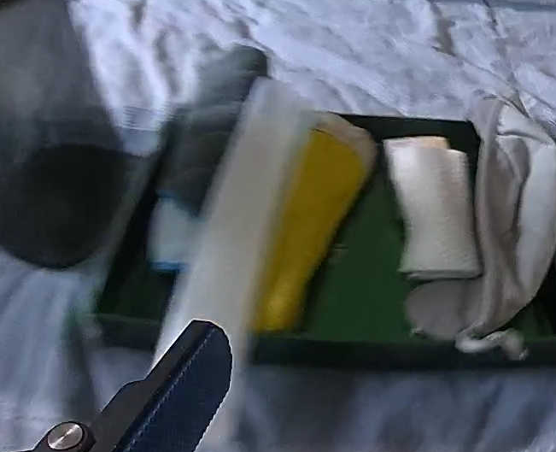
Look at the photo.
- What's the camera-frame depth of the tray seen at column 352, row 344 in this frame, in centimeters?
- 32.6cm
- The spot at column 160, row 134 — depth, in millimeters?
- 508mm
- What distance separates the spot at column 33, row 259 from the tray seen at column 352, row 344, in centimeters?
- 26.9cm
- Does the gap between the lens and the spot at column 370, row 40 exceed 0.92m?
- no
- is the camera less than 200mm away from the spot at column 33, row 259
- no
